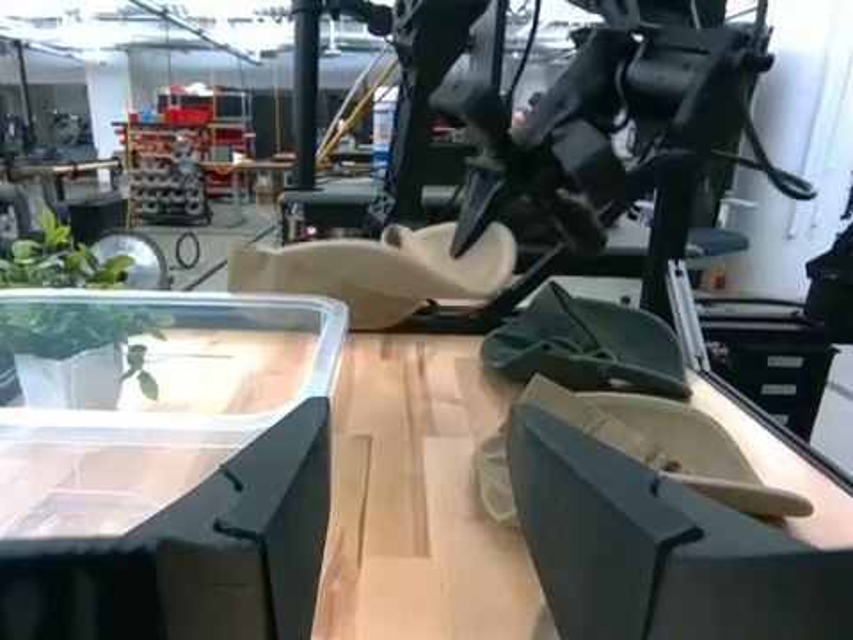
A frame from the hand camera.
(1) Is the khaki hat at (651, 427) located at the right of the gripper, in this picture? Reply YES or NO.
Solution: YES.
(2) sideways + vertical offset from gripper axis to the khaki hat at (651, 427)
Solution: 19.3 centimeters right, 16.0 centimeters down.
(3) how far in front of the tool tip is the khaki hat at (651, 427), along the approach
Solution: 27.7 centimeters forward.
